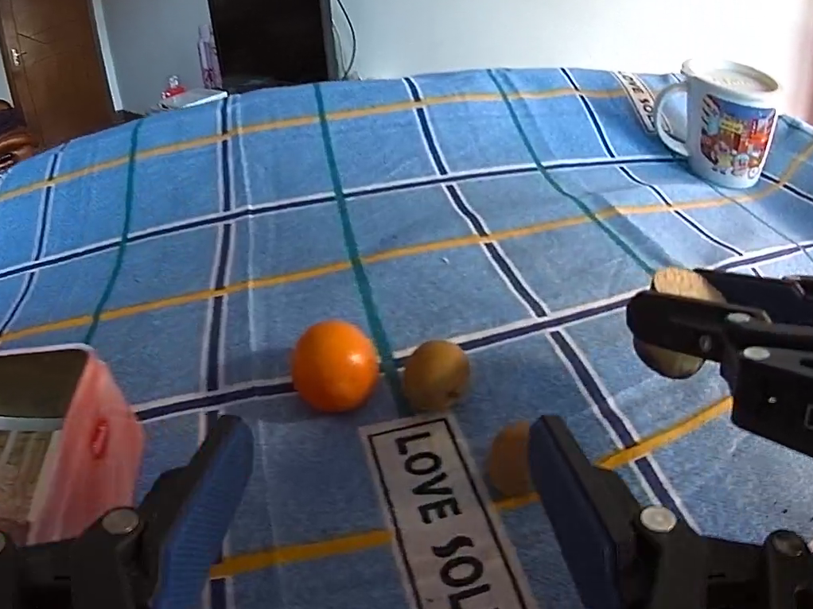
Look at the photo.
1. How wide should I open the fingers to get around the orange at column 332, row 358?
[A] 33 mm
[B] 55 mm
A
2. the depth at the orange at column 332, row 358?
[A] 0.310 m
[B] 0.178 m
B
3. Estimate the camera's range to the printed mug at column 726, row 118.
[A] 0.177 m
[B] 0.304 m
B
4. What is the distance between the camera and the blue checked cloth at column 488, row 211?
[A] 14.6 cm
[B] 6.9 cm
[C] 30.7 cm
C
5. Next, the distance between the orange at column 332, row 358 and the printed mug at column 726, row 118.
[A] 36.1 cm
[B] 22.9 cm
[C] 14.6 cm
A
